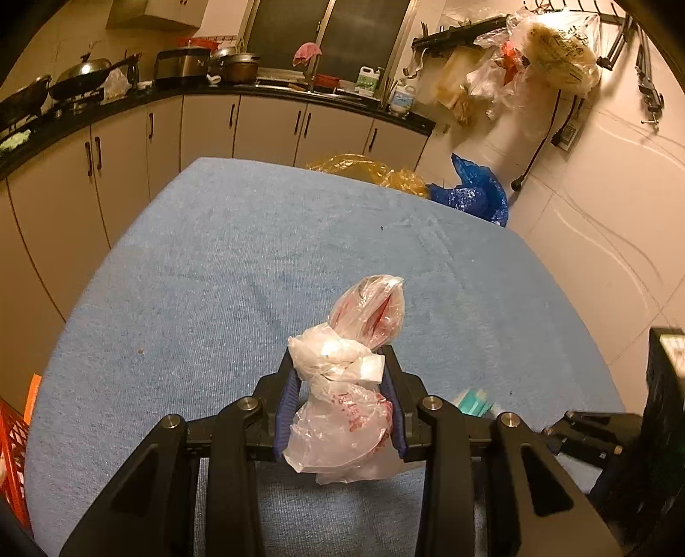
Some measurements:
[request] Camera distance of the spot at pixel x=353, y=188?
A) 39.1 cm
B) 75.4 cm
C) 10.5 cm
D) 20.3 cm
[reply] A) 39.1 cm
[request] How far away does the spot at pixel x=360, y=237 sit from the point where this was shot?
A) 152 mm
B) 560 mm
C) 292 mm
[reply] C) 292 mm
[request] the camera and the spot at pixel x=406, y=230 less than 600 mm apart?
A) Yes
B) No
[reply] A) Yes
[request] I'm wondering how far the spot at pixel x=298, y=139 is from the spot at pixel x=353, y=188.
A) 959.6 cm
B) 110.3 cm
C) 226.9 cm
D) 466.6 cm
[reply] B) 110.3 cm
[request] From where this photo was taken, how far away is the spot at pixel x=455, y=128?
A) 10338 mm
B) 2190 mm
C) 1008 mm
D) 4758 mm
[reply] C) 1008 mm
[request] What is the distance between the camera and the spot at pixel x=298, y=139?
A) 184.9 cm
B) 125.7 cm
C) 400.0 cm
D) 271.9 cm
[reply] B) 125.7 cm
